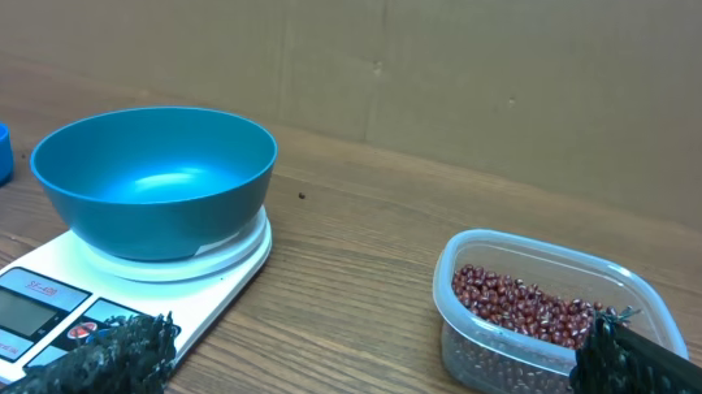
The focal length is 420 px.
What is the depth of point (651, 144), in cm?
54.1
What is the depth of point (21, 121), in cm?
54.6
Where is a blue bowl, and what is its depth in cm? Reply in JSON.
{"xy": [152, 173], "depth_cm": 38.7}
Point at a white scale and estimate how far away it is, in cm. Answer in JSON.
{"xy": [51, 297], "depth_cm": 28.5}
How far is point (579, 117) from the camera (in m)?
0.551
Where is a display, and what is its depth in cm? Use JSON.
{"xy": [4, 308], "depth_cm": 27.4}
